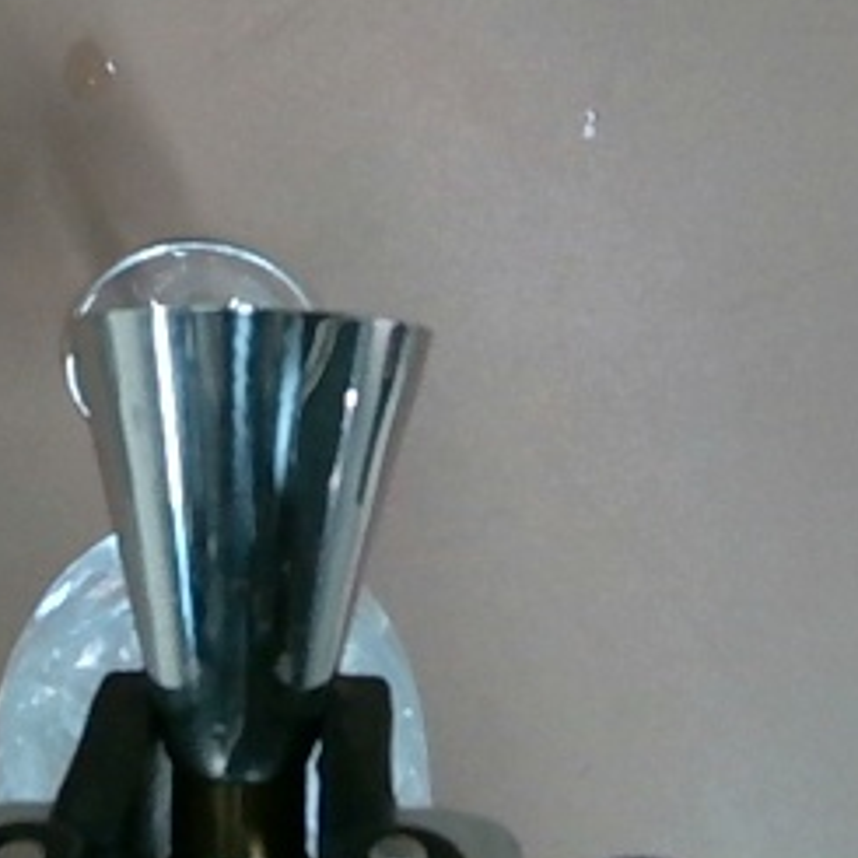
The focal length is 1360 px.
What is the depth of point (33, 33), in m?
0.33
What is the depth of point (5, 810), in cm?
12.9
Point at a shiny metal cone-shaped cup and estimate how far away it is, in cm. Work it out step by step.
Pixel: (239, 421)
Edge pixels: (239, 780), (252, 310)
Size in the image = √((252 - 239)² + (780 - 310)²) = 470 px
True size ≈ 5.1 cm
Distance from the camera = focal length · true size / size in the image = 1360 · 5.1 / 470 = 14.8 cm
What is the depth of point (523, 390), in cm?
38.7
